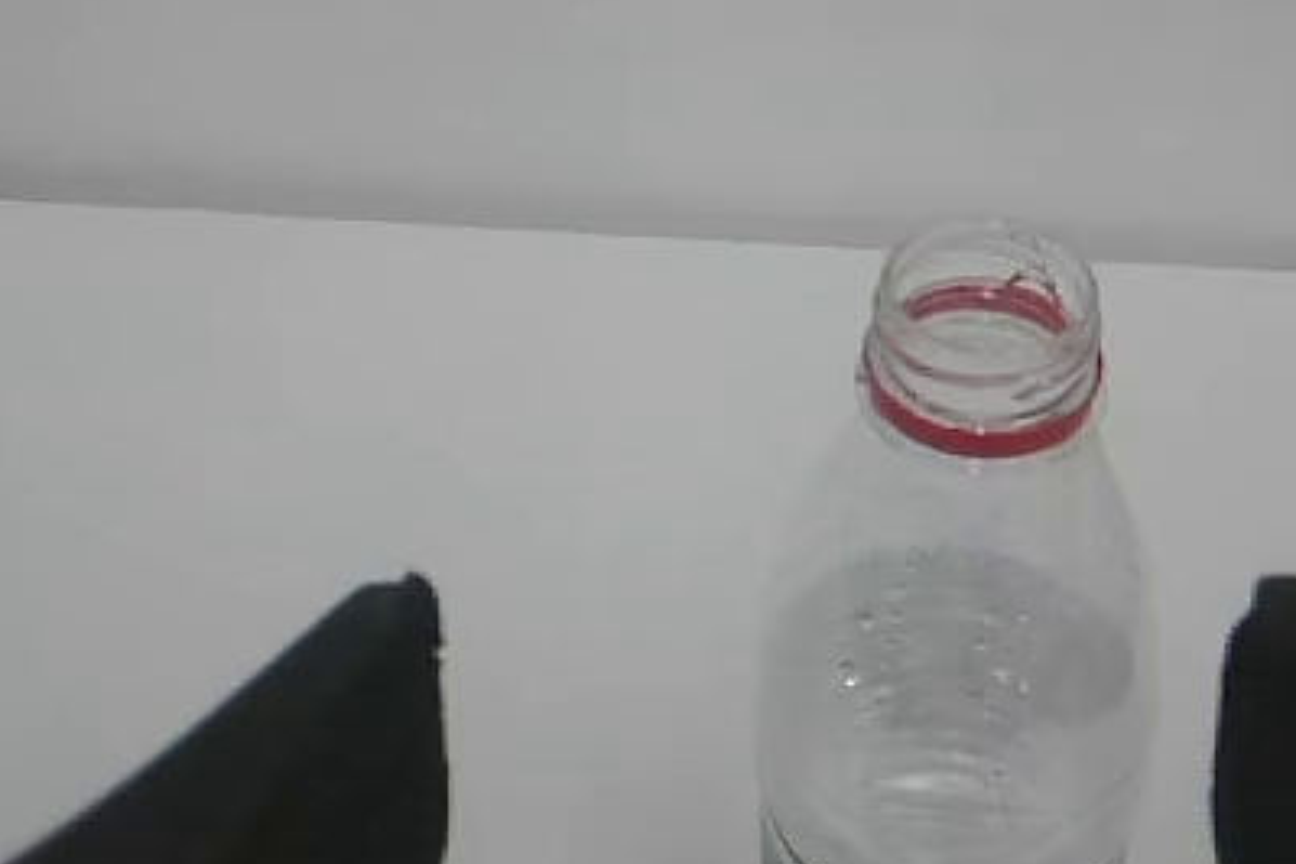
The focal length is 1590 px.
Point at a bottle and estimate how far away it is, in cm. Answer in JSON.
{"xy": [953, 709], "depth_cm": 22.7}
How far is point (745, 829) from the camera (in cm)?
39.0
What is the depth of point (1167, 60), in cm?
52.9
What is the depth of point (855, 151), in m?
0.562
